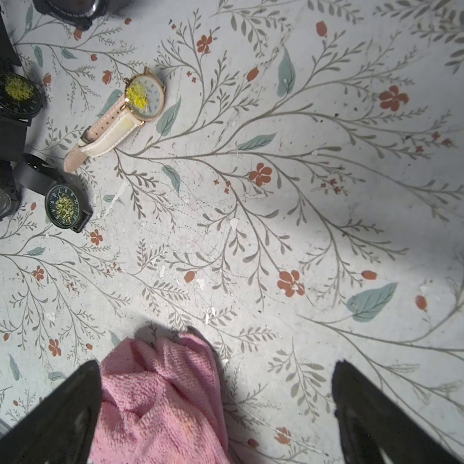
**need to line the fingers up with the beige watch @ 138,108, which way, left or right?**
left

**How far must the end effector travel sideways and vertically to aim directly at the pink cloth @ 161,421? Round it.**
left 4 cm; down 10 cm

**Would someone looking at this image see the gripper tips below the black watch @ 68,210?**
yes

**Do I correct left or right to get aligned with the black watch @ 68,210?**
left

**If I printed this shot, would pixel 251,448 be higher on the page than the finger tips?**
no

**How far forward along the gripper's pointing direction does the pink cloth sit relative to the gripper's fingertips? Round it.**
4 cm

